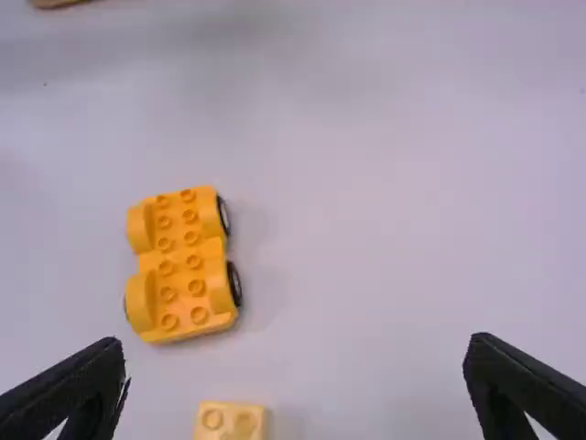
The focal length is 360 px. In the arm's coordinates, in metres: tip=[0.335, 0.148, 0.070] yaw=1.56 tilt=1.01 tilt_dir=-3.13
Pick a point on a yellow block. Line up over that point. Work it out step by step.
Yellow block: pixel (230, 421)
Spot straight below the gripper: (305, 401)
Offset right in the picture ≈ -0.035 m
Offset up in the picture ≈ -0.010 m
Picture right, in the arm's axes = (cos(yaw), sin(yaw)) = (cos(1.56), sin(1.56)) = (0.011, 1.000)
Picture up, in the arm's axes = (-sin(yaw), cos(yaw)) = (-1.000, 0.011)
Move = offset right * picture right + offset up * picture up = -0.035 * (0.011, 1.000) + (-0.010) * (-1.000, 0.011) = (0.010, -0.035) m
New position = tip + move = (0.335, 0.148) + (0.010, -0.035) = (0.345, 0.113) m
Length of the move = sqrt(0.010^2 + (-0.035)^2) = 0.036 m
Lined up before moving (within 0.02 m)? 0.036 >= 0.02, so no
